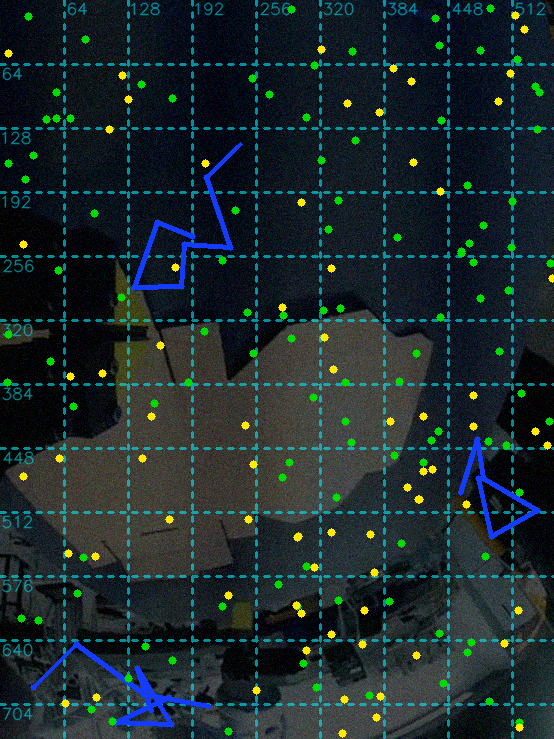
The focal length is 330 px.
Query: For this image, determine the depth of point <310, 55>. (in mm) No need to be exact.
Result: 122 millimetres
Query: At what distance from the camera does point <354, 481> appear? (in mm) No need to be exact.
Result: 368 millimetres
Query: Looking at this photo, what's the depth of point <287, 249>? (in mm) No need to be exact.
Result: 189 millimetres
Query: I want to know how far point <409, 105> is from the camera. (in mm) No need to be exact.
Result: 153 millimetres
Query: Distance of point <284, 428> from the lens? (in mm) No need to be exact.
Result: 273 millimetres
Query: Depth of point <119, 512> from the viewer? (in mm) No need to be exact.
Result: 276 millimetres
